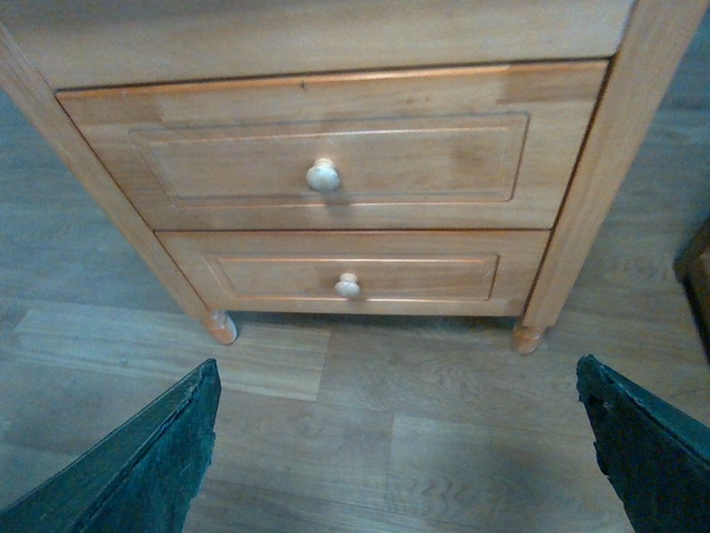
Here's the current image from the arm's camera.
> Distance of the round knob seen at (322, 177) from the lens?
The round knob seen at (322, 177) sits about 330 millimetres away.
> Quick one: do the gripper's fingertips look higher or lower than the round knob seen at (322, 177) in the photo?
In the photo, the gripper's fingertips appear lower than the round knob seen at (322, 177).
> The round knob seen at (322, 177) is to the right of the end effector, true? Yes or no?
no
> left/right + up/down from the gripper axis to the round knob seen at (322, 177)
The in-plane displacement from the gripper axis to the round knob seen at (322, 177) amounts to 34 millimetres left and 35 millimetres down.
